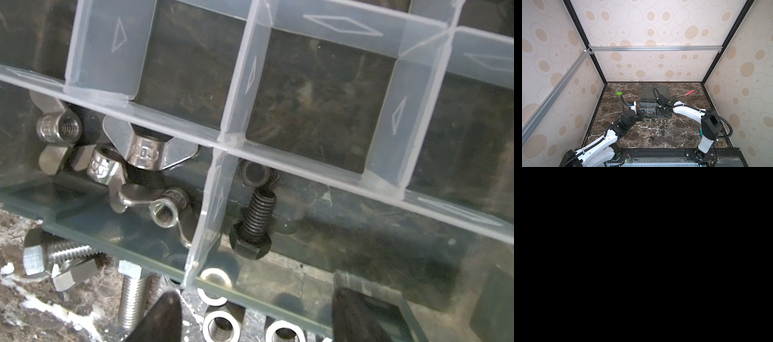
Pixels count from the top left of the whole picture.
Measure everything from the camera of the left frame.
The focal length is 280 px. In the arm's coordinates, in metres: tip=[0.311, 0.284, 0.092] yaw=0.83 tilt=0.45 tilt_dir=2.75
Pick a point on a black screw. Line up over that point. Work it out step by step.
Black screw: pixel (254, 218)
Going straight down, the gripper lands at: (275, 228)
Offset right in the image ≈ -0.009 m
Offset up in the image ≈ 0.011 m
Image right, in the arm's axes = (cos(yaw), sin(yaw)) = (cos(0.83), sin(0.83)) = (0.675, 0.738)
Image up, in the arm's axes = (-sin(yaw), cos(yaw)) = (-0.738, 0.675)
Move = offset right × image right + offset up × image up = -0.009 × (0.675, 0.738) + 0.011 × (-0.738, 0.675) = (-0.014, 0.001) m
Goal = tip + move = (0.311, 0.284) + (-0.014, 0.001) = (0.297, 0.285) m
Length of the move = √((-0.014)² + 0.001²) = 0.014 m
Lined up already (within 0.02 m)? 0.014 < 0.02, so yes
